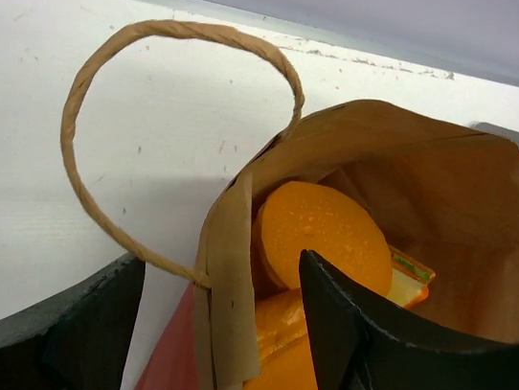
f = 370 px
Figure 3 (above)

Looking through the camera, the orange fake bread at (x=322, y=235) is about 27 centimeters away.
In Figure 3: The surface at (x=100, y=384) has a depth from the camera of 10 centimeters.
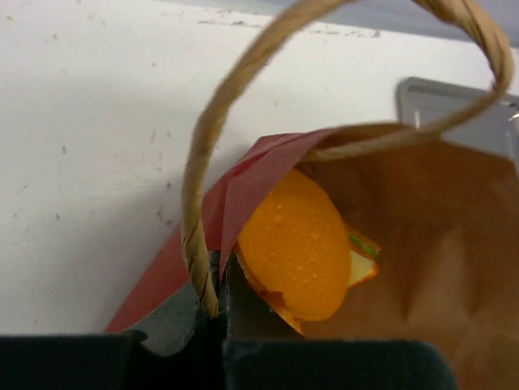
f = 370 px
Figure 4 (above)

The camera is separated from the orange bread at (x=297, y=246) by 24 centimeters.
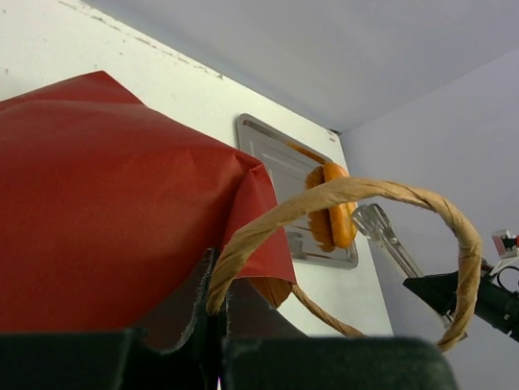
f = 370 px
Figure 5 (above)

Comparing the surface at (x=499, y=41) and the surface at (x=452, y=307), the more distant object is the surface at (x=499, y=41).
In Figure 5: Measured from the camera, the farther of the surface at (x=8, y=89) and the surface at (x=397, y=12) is the surface at (x=397, y=12).
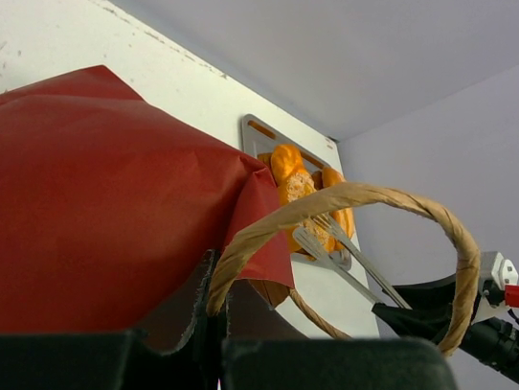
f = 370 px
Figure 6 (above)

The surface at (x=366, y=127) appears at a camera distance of 101 centimeters.
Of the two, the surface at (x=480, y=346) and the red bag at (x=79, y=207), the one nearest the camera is the red bag at (x=79, y=207).
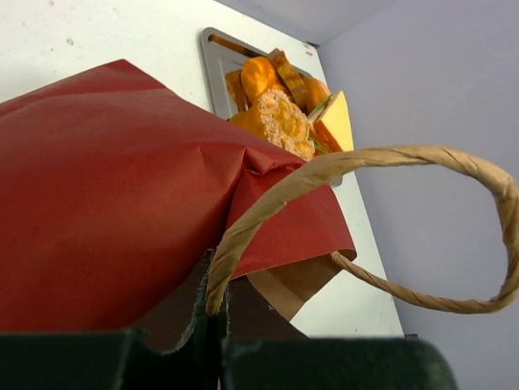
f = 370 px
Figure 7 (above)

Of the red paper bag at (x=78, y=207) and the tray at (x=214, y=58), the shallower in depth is the red paper bag.
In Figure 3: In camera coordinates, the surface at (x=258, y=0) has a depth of 44 centimeters.
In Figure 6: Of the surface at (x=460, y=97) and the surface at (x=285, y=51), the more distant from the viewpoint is the surface at (x=460, y=97).
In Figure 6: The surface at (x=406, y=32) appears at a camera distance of 69 centimeters.
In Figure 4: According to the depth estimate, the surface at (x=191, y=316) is 9 centimeters from the camera.
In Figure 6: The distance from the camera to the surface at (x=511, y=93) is 83 centimeters.
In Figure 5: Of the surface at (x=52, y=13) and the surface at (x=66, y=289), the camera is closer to the surface at (x=66, y=289).
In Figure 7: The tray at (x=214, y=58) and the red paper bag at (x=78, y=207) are 49 centimeters apart.
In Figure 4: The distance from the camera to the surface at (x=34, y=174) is 32 centimeters.
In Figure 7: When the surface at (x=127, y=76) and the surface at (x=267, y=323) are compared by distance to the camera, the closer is the surface at (x=267, y=323).
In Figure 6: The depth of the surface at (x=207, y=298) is 10 centimeters.
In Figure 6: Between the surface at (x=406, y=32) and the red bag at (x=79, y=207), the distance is 70 centimeters.
